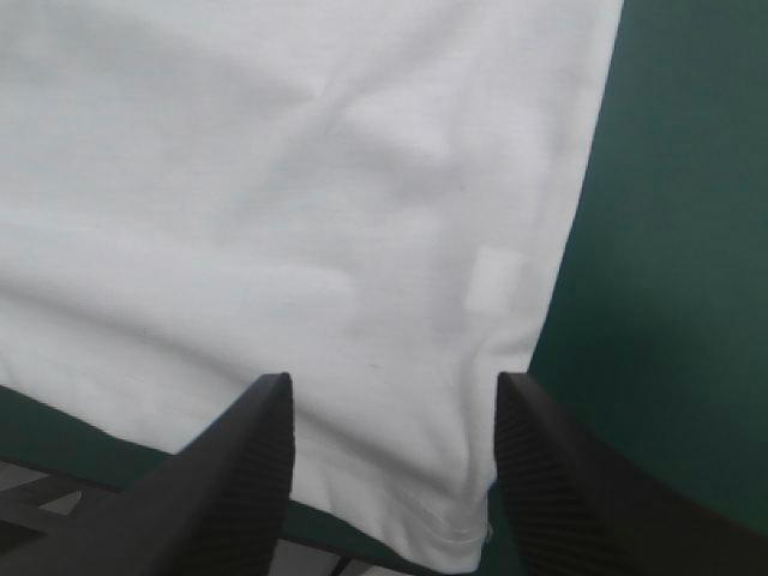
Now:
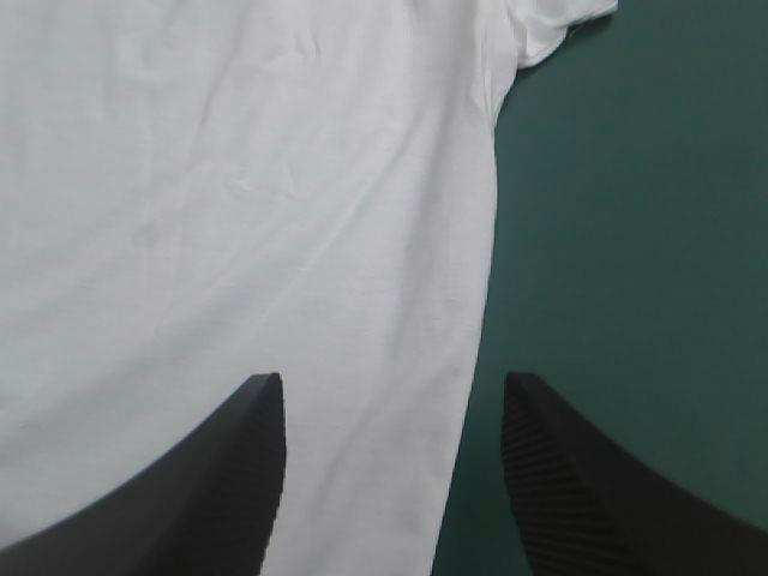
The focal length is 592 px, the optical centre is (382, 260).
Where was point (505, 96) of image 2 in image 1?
out of view
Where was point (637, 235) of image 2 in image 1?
out of view
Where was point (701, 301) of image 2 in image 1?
out of view
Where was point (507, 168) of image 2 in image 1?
out of view
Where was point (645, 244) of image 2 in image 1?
out of view
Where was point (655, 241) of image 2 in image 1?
out of view
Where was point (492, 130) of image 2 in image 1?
out of view
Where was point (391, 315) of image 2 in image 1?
out of view
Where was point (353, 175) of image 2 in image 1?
out of view
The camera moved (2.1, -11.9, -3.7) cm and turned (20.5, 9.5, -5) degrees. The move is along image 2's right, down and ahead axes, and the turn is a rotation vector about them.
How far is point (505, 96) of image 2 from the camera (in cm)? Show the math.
In image 1: out of view, so can't triangulate
Depth ≈ 27.4 cm
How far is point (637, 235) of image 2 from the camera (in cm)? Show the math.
In image 1: out of view, so can't triangulate
Depth ≈ 24.9 cm
